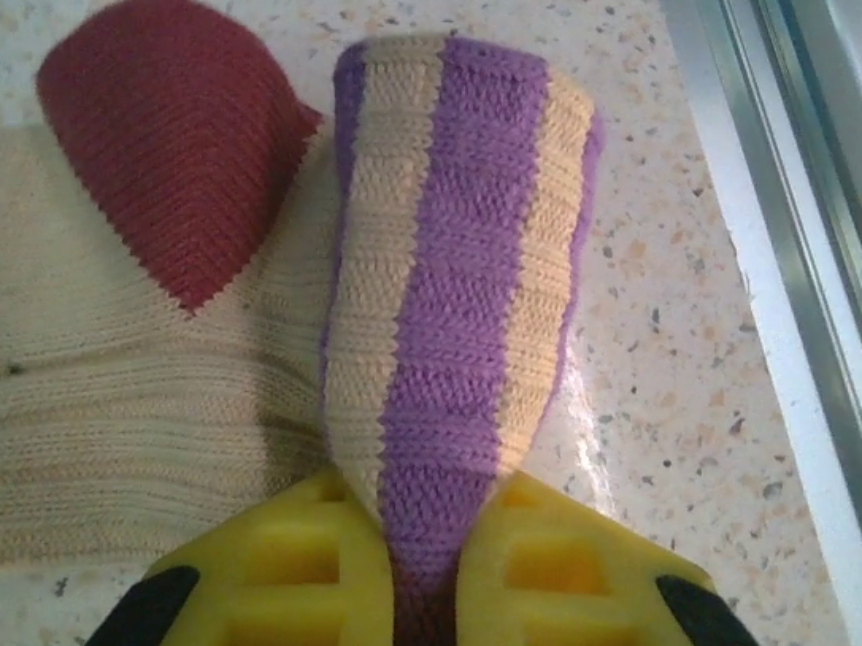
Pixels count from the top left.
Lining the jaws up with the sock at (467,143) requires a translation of zero inches to the right and two inches up.
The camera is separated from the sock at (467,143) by three inches.
